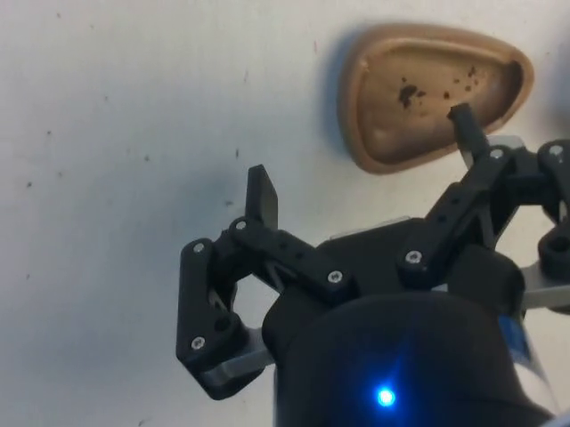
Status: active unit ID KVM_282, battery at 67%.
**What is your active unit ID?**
KVM_282

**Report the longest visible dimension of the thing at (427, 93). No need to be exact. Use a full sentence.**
Measured end to end, the thing at (427, 93) is approximately 98 millimetres.

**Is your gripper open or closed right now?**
My gripper is open, with its two fingers spread apart.

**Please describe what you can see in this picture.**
A black two-fingered gripper is above a pale, speckled surface, near a shallow brown dish with a rounded triangular shape and some dark bits inside.

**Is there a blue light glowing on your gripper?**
Yes, a bright blue light is glowing on it.

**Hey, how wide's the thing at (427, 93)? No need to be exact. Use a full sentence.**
A gripper closing on the thing at (427, 93) needs an opening of about 70 millimetres.

